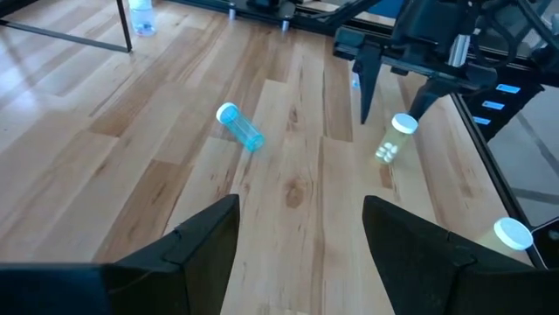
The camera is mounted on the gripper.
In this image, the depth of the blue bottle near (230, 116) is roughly 0.34 meters.
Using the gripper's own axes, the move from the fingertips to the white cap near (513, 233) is 0.18 meters right, 0.08 meters down and 0.10 meters forward.
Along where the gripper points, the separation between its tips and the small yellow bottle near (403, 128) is 0.20 meters.
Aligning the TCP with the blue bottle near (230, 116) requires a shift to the left.
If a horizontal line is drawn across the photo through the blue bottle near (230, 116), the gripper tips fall below it.
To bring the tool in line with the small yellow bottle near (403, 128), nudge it right.
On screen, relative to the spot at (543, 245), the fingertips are higher.
